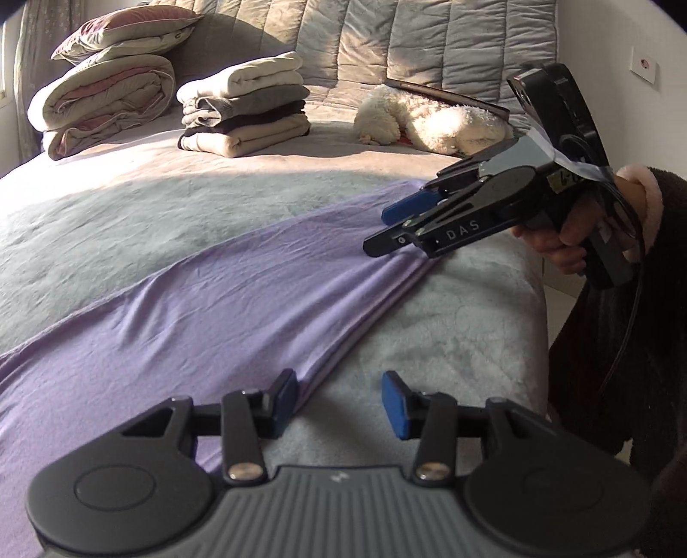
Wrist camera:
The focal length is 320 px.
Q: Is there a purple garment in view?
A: Yep.
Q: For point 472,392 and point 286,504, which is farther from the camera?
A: point 472,392
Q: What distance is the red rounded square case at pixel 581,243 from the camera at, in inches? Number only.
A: Not in this picture.
